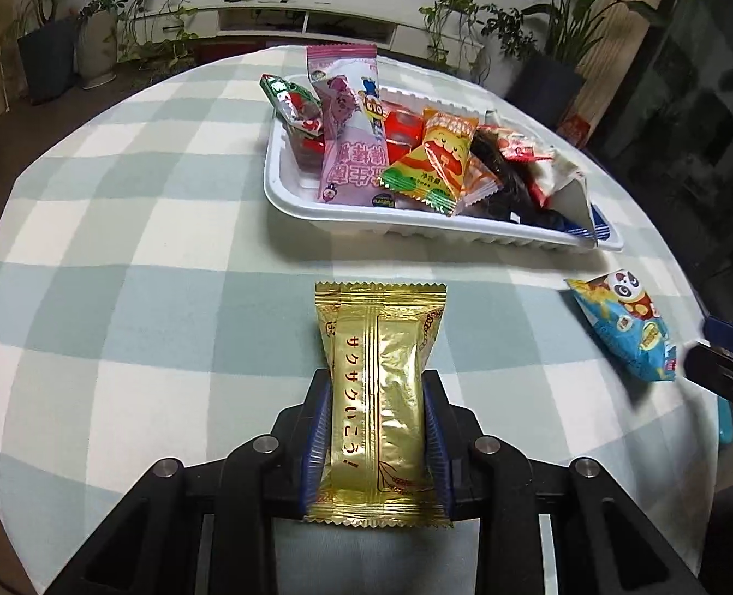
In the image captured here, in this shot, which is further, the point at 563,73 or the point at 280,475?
the point at 563,73

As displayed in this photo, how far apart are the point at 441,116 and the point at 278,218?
0.148 meters

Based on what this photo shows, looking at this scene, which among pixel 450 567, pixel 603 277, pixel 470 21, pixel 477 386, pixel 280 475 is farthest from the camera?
pixel 470 21

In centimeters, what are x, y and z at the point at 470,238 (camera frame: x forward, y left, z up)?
(22.6, -7.3, 4.2)

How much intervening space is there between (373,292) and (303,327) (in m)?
0.047

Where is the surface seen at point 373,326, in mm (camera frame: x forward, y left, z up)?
(127, -3, -11)

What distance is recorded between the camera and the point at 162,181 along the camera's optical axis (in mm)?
199

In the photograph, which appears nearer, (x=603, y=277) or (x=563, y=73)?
(x=603, y=277)

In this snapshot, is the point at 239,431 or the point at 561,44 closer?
the point at 239,431

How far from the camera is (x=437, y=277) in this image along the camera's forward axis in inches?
8.05

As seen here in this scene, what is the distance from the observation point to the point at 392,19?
1.521 m

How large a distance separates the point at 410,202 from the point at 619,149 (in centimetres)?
311.4

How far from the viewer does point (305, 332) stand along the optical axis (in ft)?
0.533

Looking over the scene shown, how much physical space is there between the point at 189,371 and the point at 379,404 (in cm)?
8.9

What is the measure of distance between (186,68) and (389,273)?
2194mm

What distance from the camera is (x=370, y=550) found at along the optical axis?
109 millimetres

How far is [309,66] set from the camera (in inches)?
7.17

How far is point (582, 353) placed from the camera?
19.9cm

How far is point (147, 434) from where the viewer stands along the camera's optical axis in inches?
4.48

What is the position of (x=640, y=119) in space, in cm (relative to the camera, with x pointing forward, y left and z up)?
(179.5, -226.7, 148.3)

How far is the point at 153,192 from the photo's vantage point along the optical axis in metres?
0.192

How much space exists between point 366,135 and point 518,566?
0.690 feet

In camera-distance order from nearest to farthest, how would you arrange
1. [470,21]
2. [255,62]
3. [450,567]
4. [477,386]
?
[450,567] < [477,386] < [255,62] < [470,21]
